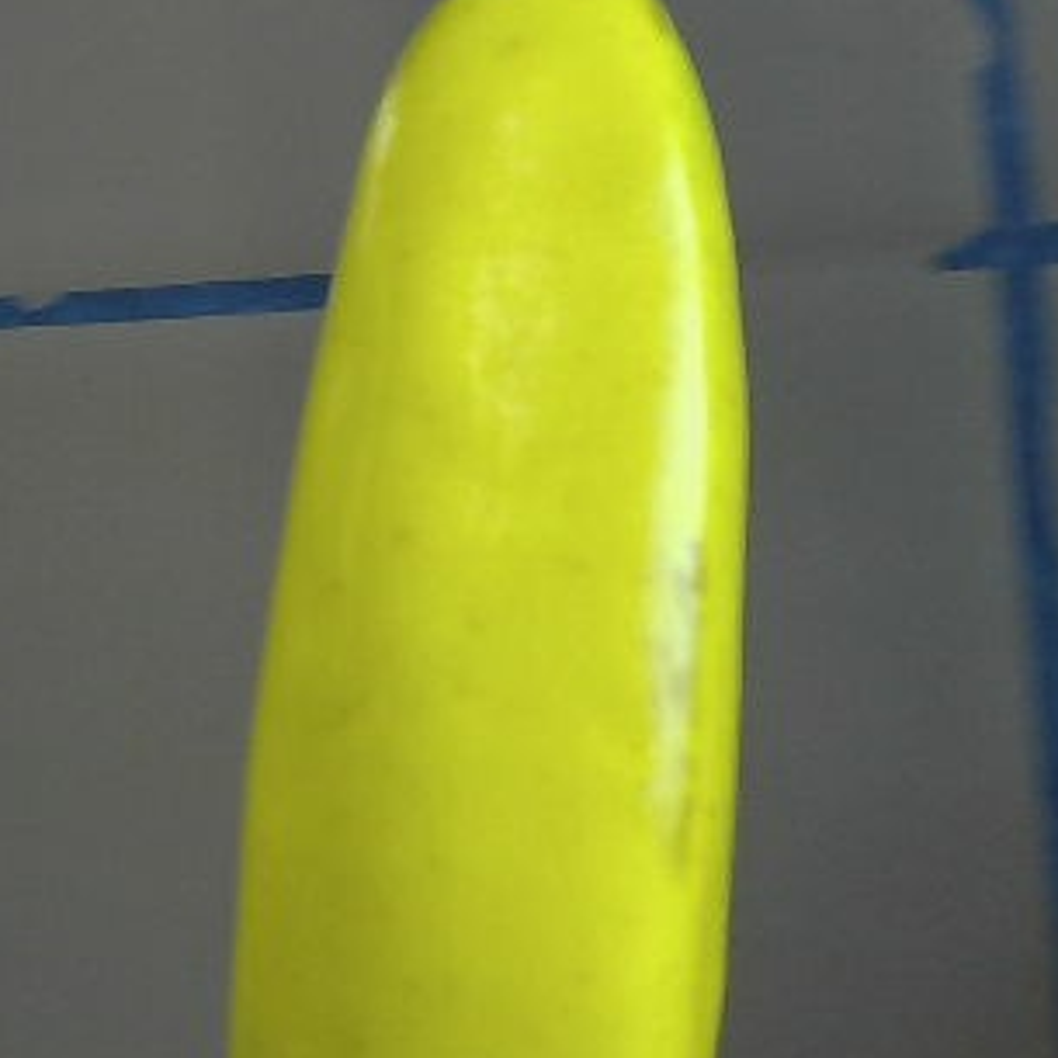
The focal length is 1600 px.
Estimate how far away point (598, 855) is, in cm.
11.7
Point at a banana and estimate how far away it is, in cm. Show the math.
Pixel: (494, 726)
Edges: (286, 545), (740, 572)
Size in the image = sqrt((740 - 286)**2 + (572 - 545)**2) = 455 px
Real size ~ 3.7 cm
Depth = focal length * real size / size in the image = 1600 * 3.7 / 455 = 13.0 cm
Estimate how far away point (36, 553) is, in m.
0.457
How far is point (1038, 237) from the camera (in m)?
0.375
